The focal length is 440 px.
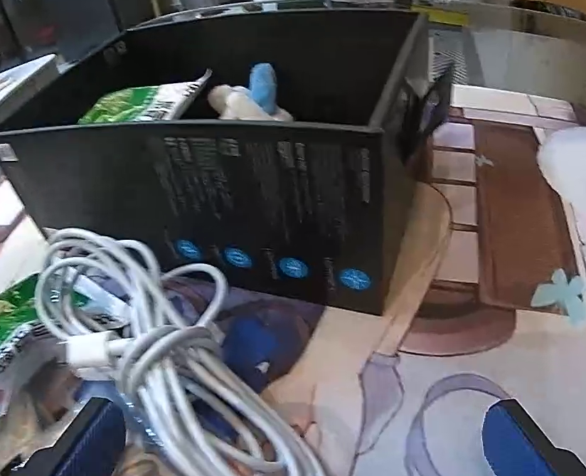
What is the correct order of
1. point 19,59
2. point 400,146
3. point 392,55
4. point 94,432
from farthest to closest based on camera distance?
point 19,59
point 392,55
point 400,146
point 94,432

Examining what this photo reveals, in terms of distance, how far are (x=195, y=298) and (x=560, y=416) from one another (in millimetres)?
140

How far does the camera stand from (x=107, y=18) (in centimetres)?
195.1

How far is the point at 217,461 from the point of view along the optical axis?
9.3cm

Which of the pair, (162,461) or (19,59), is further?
(19,59)

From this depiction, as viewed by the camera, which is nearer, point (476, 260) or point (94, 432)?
point (94, 432)

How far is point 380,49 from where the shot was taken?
0.194 metres

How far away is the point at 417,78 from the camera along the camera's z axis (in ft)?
0.504

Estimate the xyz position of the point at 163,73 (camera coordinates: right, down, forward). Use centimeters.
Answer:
(-7.8, -10.0, 24.2)

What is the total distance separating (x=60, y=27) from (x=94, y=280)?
257.9 centimetres

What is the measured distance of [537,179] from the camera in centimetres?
19.5

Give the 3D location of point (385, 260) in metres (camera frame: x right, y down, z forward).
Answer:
(0.028, 0.007, 0.132)

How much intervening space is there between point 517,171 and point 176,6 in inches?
91.58

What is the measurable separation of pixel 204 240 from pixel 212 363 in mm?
49

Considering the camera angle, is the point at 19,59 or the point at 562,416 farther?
the point at 19,59

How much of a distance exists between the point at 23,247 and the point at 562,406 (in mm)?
268

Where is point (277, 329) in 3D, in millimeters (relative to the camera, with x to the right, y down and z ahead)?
(-6, 33, 154)

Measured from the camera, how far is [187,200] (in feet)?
0.467

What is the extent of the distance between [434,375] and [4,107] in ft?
3.568

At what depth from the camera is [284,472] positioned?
0.110 metres

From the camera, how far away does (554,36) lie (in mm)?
418

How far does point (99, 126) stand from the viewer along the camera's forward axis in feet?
0.436

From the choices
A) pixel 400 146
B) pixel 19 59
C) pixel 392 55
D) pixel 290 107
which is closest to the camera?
pixel 400 146
